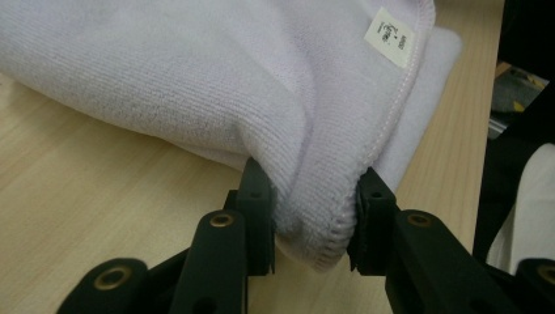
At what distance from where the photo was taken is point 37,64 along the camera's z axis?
0.103 metres

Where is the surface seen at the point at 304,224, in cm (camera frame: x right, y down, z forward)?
(0.8, 2.0, 8.6)

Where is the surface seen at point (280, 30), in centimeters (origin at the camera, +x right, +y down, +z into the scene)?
(0.2, -6.9, 15.5)

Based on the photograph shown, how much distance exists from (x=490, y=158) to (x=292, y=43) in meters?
0.200

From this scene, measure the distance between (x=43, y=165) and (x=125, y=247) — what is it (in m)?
0.052

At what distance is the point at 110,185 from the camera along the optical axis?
12.3 cm

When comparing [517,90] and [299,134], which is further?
[517,90]

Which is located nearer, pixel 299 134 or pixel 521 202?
pixel 299 134

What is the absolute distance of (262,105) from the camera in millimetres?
99

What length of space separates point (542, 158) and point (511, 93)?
53.16 inches

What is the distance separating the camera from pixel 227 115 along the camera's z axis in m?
0.097

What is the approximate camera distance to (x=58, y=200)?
4.52 inches

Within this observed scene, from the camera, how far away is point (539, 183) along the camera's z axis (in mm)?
220

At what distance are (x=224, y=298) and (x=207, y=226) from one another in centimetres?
2.2

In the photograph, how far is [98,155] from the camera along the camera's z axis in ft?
0.425

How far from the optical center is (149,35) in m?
0.119

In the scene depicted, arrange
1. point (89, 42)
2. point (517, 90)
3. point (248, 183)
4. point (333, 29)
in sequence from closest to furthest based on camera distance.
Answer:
1. point (248, 183)
2. point (89, 42)
3. point (333, 29)
4. point (517, 90)

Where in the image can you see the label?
[390, 35]
